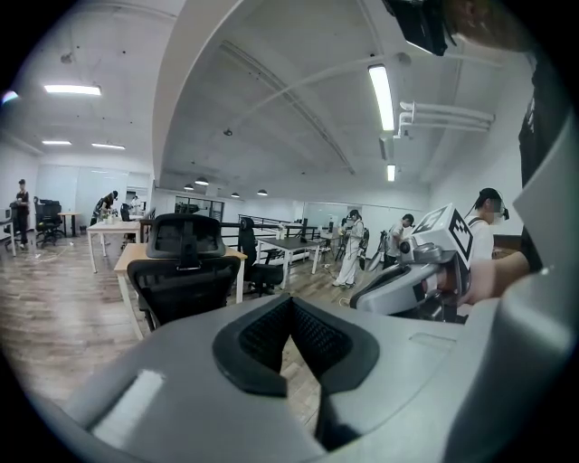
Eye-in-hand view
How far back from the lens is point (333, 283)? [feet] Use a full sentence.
Point (333, 283) sits 9.0 ft from the camera.
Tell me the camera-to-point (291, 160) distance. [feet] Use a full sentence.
The distance between the lens and point (291, 160) is 16.1 ft.
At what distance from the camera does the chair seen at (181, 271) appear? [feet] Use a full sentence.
From where the picture was taken, the chair seen at (181, 271) is about 1.5 ft away.
